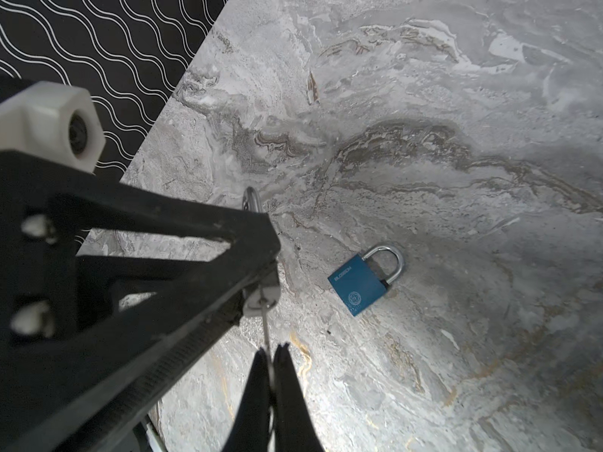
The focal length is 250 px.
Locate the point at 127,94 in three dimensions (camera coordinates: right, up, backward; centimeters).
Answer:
(-33.3, 23.6, -44.2)

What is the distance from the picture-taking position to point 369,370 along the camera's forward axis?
214mm

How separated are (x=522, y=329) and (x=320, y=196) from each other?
180 millimetres

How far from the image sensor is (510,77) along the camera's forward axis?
0.242m

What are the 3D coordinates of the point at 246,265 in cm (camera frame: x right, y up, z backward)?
(-1.8, -1.2, -7.8)

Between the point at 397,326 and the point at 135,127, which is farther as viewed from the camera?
the point at 135,127

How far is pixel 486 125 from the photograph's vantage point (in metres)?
0.237

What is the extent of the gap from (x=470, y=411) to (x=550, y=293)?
0.091 metres

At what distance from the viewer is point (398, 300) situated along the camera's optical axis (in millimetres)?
221

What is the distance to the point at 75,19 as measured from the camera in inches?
13.65

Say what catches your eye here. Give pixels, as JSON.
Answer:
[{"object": "thin silver key", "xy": [265, 325]}]

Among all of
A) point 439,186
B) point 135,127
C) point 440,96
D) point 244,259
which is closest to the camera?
point 244,259

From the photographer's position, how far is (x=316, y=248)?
25.8 centimetres

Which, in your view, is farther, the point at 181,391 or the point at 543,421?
the point at 181,391

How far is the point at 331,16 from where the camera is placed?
0.347m

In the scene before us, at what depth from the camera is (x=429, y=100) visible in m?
0.262

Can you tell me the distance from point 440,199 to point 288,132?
18.2 cm

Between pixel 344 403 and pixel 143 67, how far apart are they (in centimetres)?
58.8
